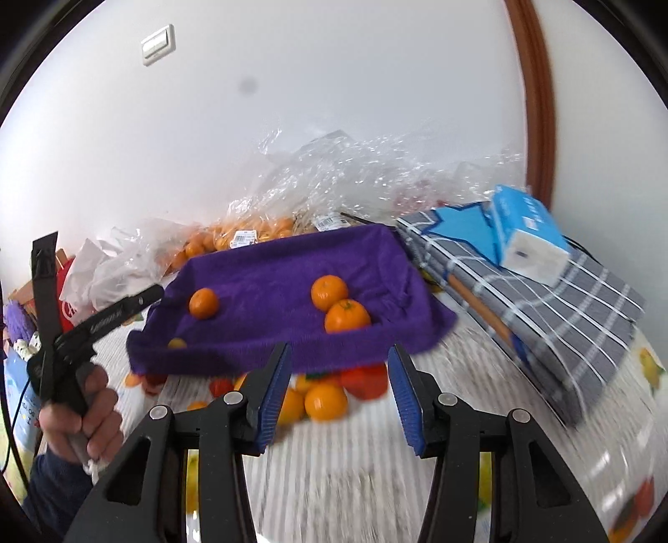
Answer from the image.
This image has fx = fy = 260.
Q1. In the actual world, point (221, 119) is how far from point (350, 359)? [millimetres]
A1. 504

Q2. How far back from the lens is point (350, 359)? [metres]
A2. 0.221

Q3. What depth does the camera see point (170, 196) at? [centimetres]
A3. 48.5

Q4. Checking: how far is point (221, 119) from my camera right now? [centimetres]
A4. 40.2

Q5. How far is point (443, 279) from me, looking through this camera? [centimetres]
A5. 28.1

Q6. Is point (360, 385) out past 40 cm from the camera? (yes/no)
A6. No

